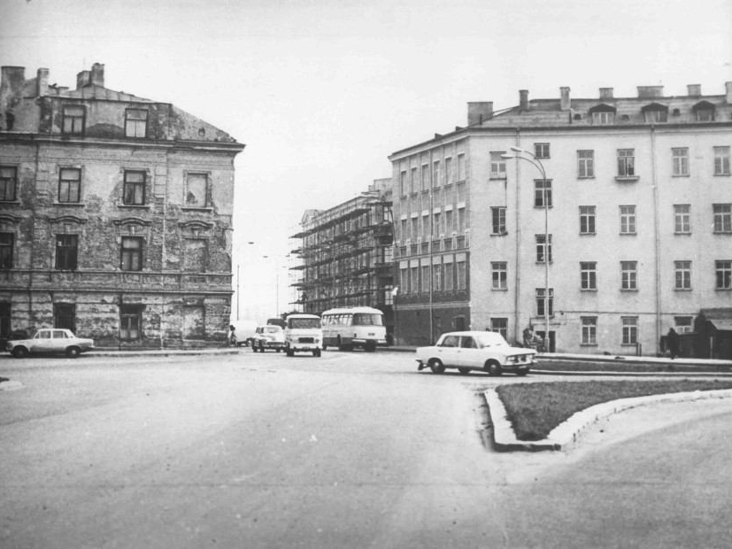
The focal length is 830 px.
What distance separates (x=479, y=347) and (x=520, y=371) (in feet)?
5.23

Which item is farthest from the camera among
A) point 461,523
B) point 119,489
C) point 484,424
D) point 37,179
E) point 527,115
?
point 527,115

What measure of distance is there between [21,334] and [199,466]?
4055cm

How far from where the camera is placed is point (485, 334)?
93.7 feet

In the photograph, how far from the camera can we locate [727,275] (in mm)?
54868

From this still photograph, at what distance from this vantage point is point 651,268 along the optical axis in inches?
2186

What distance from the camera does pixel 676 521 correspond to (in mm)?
7589

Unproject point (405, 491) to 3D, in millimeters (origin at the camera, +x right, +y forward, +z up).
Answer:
(425, 8882, -2310)

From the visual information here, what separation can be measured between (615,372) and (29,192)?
36.3 metres

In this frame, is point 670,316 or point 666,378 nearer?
point 666,378

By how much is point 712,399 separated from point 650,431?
5.98 m

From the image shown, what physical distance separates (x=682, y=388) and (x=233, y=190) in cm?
3679

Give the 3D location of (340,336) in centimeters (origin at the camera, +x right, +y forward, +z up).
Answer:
(-171, 5550, -410)

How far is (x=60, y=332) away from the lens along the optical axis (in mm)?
43963

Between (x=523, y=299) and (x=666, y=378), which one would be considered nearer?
(x=666, y=378)

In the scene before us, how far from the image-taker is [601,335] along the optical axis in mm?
55131

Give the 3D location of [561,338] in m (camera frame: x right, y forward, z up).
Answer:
(12.98, 55.23, -4.26)

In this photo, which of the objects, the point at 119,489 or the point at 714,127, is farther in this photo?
the point at 714,127

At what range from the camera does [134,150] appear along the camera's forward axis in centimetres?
5080

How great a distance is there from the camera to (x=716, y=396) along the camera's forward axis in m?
18.6

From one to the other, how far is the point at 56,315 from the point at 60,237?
15.4 ft

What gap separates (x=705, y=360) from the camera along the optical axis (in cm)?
3994

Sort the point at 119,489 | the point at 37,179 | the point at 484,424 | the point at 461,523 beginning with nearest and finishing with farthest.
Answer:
1. the point at 461,523
2. the point at 119,489
3. the point at 484,424
4. the point at 37,179
